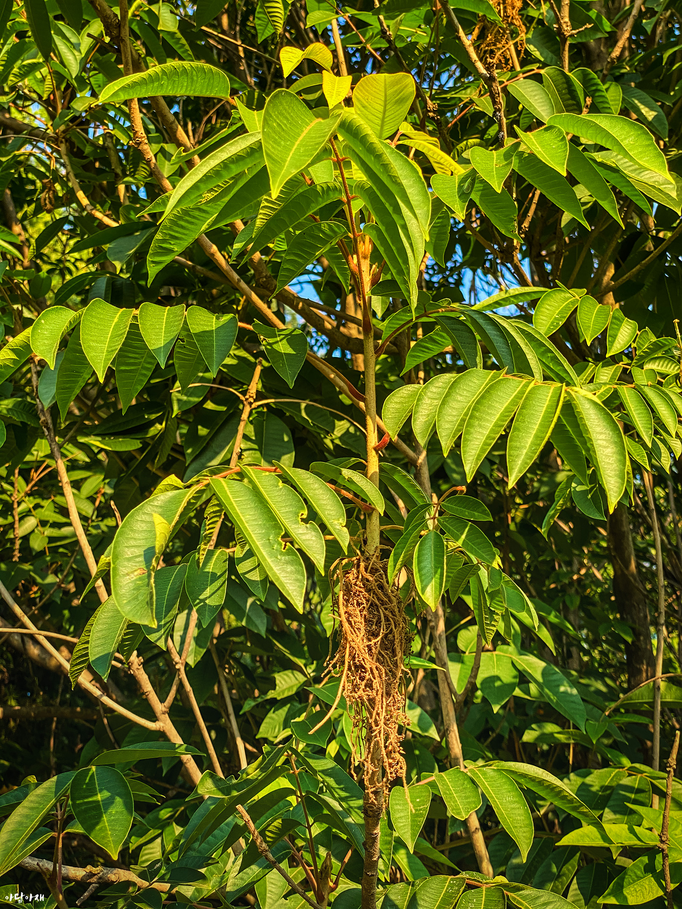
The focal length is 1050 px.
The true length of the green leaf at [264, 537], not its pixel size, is 14.1 cm.
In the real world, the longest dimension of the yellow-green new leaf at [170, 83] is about 12.4 cm.
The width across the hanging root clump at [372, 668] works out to 7.5 cm.
